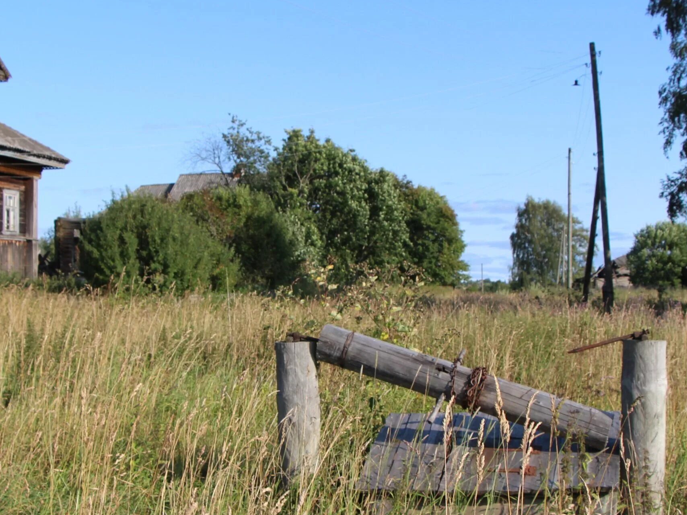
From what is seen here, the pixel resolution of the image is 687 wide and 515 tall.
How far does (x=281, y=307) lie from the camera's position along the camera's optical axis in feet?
30.2

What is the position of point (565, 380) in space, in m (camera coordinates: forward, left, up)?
(6.91, -1.89, -1.06)

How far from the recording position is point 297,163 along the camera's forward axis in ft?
146

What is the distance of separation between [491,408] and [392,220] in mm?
43532

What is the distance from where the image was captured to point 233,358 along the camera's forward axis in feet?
24.9

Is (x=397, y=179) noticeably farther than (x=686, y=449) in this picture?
Yes

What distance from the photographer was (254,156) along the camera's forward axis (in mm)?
46384

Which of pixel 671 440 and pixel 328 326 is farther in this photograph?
pixel 671 440

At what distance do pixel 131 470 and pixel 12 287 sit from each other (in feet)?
32.5

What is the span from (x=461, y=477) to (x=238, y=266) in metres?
17.8

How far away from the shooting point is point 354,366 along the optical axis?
382 centimetres

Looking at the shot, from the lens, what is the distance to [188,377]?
6.97 metres

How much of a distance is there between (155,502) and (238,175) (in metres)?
43.3

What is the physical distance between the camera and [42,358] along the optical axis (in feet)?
20.9

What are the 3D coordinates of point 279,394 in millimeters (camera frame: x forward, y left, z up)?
(3840, 306, -654)

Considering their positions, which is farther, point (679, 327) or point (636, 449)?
point (679, 327)

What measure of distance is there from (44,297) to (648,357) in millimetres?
9853

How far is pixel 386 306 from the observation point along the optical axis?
701 centimetres

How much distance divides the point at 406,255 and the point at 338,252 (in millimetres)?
7714

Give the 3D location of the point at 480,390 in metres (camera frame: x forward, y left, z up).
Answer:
(3.59, -0.61, -0.59)

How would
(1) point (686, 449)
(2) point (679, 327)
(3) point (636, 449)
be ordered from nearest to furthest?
(3) point (636, 449) < (1) point (686, 449) < (2) point (679, 327)

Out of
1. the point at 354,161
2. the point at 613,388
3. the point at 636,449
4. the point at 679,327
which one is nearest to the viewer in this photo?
the point at 636,449

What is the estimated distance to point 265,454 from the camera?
4.00 m
